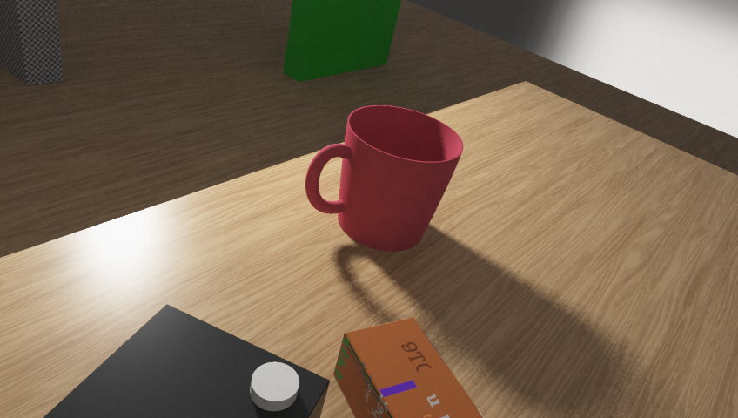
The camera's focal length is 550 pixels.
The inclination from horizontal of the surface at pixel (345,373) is 90°.
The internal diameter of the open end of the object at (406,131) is 0.09 m.
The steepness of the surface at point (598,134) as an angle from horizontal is 0°.
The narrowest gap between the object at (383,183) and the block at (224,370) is 0.14 m.
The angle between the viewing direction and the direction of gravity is 57°.
